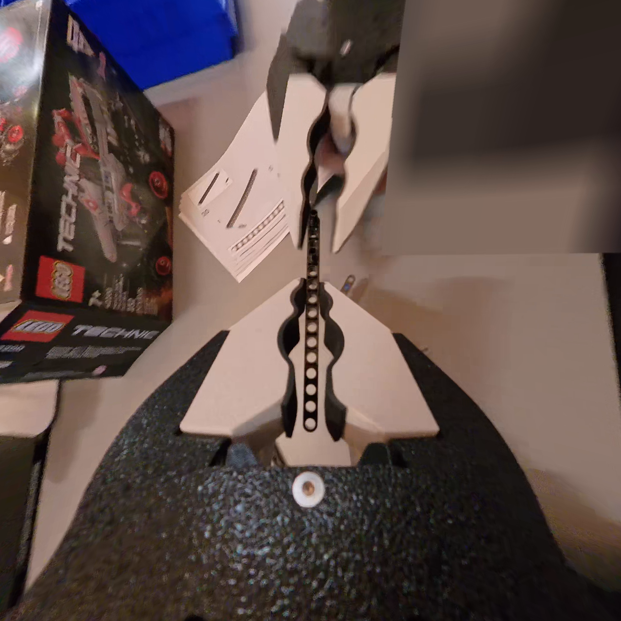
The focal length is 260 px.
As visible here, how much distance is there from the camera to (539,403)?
0.22 m

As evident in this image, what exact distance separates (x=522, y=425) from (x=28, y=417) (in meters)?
0.54

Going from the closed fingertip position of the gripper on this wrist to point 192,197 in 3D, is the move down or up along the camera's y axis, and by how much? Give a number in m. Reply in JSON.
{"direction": "up", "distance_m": 0.126}

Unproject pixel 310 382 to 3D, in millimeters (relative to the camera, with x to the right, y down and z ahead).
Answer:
(0, 37, 133)

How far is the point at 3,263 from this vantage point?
0.18 m

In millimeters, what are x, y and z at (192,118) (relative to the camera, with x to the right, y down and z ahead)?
(-156, -254, 344)

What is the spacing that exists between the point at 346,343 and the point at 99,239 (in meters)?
0.25

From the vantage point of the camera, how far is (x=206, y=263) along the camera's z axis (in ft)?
1.01

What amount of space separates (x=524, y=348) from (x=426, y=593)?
0.851ft

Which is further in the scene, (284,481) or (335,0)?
(335,0)

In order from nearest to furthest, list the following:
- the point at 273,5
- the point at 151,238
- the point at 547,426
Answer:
the point at 547,426, the point at 151,238, the point at 273,5

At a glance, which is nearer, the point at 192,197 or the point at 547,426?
the point at 547,426

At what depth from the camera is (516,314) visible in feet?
0.78

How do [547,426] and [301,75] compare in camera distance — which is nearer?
[301,75]

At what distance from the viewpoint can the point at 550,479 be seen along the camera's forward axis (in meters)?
0.21

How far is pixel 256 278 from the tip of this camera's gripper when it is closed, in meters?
0.15

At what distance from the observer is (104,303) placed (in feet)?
0.74

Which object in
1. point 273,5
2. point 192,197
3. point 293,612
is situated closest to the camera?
point 293,612

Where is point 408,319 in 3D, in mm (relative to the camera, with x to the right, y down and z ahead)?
(95, 9, 255)

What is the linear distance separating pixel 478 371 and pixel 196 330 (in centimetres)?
29.1

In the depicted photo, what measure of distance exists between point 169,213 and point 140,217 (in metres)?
0.05

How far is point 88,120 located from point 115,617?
0.33 m

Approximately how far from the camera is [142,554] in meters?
0.04

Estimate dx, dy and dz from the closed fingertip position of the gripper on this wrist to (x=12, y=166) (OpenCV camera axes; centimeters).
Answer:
(-21.6, -9.0, 3.6)

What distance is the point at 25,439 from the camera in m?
0.32

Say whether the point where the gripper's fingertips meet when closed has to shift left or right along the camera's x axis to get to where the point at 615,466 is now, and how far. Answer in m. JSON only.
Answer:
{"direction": "right", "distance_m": 0.242}

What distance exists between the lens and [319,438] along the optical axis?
25.5 centimetres
